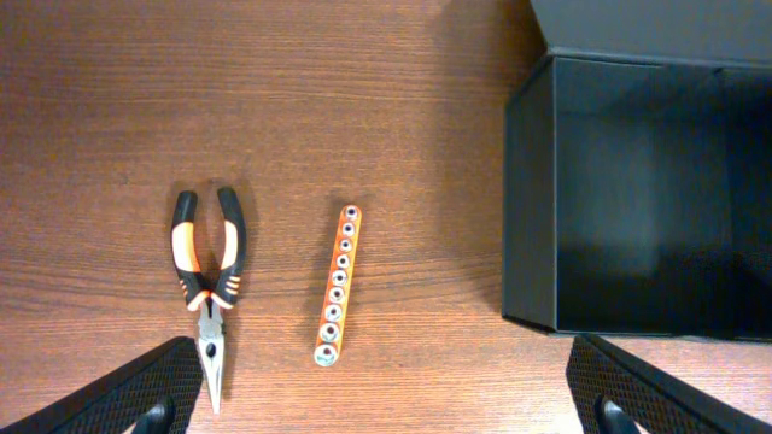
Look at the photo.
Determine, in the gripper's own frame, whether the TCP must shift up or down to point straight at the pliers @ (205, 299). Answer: down
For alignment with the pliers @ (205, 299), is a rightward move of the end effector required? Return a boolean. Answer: False
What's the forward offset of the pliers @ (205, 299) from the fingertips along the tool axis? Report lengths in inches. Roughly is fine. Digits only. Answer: 6
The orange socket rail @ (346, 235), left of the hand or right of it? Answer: left
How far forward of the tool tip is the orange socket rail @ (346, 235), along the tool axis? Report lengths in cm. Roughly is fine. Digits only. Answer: 19
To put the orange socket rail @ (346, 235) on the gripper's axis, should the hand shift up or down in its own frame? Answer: down
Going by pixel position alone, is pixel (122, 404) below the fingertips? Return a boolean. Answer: True
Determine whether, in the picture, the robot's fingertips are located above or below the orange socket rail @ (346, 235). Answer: Below
